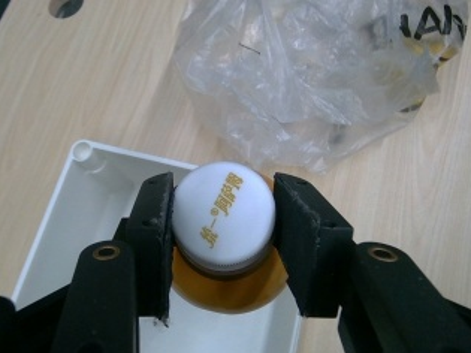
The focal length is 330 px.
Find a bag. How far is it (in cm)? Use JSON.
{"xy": [311, 71], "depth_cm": 28.4}
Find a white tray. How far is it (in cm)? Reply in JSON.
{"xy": [106, 171], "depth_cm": 29.4}
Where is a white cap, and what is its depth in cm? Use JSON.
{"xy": [225, 234], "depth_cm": 8.7}
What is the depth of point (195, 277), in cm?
9.6
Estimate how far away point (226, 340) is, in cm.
28.4
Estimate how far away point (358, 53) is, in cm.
27.7
